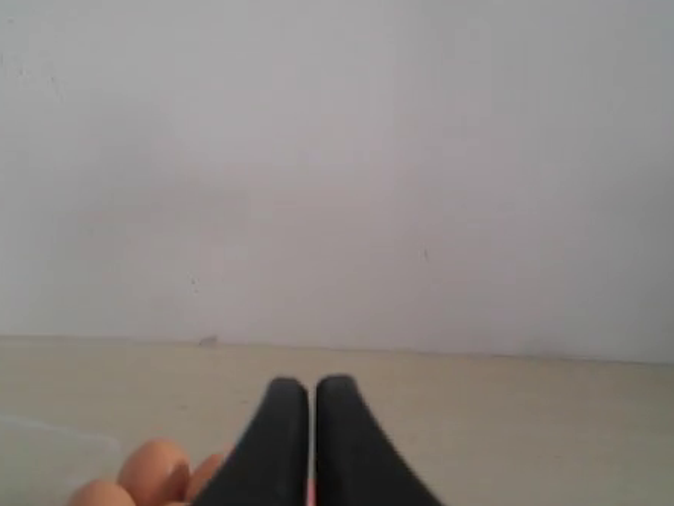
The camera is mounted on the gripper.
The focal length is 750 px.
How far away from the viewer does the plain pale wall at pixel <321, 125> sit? About 66.9 cm.
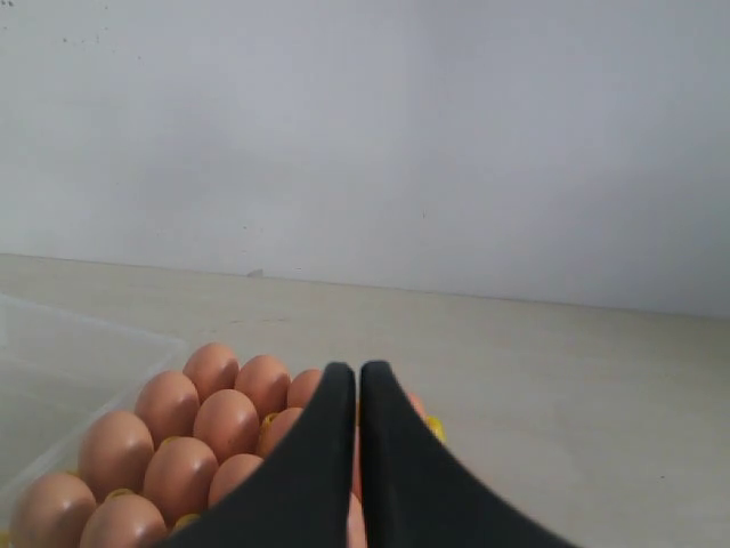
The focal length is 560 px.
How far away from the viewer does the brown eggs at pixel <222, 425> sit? About 36.1 cm.
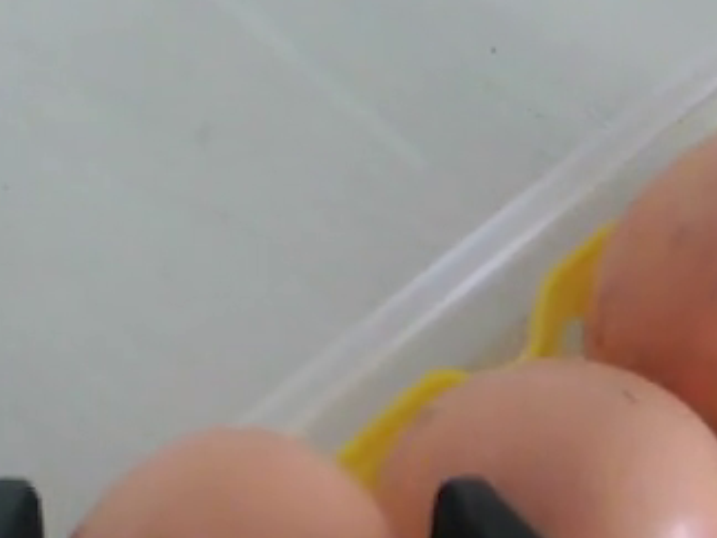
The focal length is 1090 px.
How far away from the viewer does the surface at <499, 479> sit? About 12.8 cm.
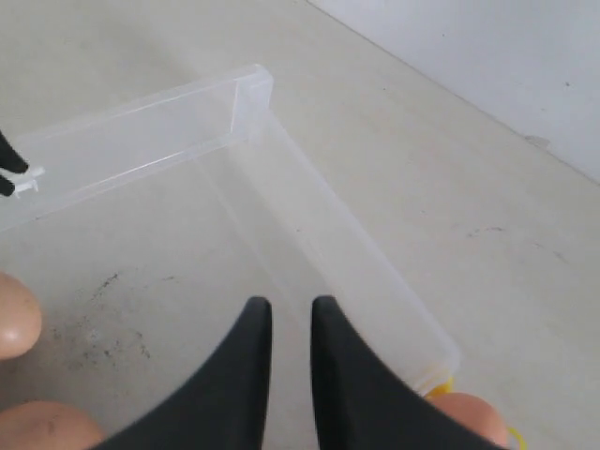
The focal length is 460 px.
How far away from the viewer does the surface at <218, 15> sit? About 50.2 cm.
